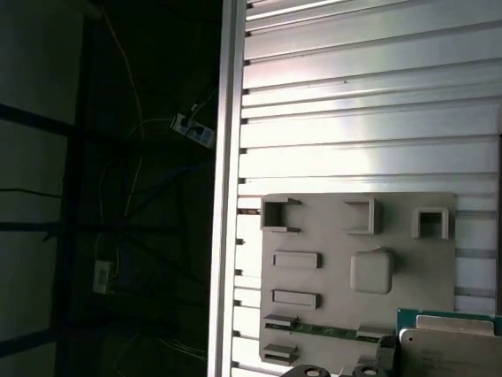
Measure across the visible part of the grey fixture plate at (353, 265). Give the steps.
Real size ≈ 19.6 cm
Edges: (262, 282), (453, 282)
Size in the image = 453 - 262 = 191 px
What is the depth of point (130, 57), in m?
1.511
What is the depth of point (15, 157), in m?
1.445
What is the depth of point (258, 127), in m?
0.414
